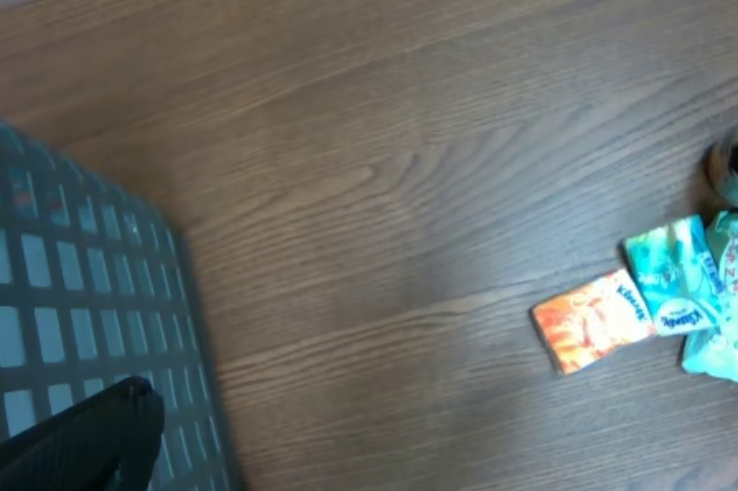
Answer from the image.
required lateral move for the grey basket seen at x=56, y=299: Left.
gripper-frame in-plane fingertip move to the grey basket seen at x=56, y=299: Left 18.6 centimeters, down 7.4 centimeters.
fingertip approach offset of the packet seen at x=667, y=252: 25.7 centimeters.
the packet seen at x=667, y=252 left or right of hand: Right.
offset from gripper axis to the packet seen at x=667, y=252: Right 15.7 centimeters, down 11.5 centimeters.
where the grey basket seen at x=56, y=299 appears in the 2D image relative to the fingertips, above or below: Above.
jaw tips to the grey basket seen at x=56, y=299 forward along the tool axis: 14.0 centimeters.
